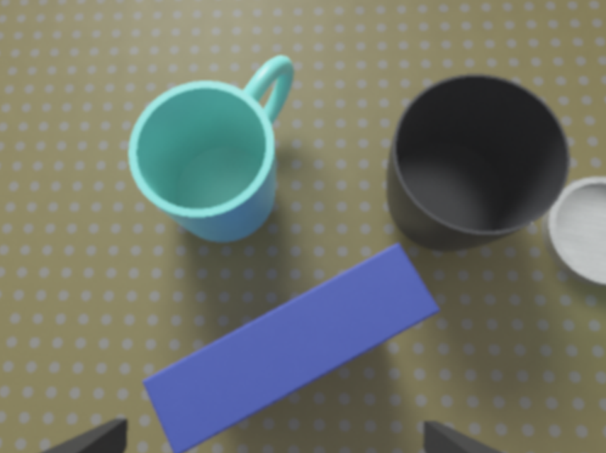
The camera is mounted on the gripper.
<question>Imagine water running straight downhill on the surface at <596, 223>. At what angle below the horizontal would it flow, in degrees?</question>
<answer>0</answer>
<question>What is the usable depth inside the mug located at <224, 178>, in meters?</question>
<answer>0.066</answer>
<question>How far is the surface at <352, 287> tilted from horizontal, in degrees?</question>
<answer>0</answer>
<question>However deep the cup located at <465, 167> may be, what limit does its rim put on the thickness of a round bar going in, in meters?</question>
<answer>0.082</answer>
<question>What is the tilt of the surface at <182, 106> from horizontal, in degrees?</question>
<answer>89</answer>
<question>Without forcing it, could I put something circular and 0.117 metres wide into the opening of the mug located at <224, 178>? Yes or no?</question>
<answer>No.</answer>
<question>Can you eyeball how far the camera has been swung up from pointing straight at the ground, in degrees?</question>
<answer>15</answer>
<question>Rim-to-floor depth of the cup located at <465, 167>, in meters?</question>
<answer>0.066</answer>
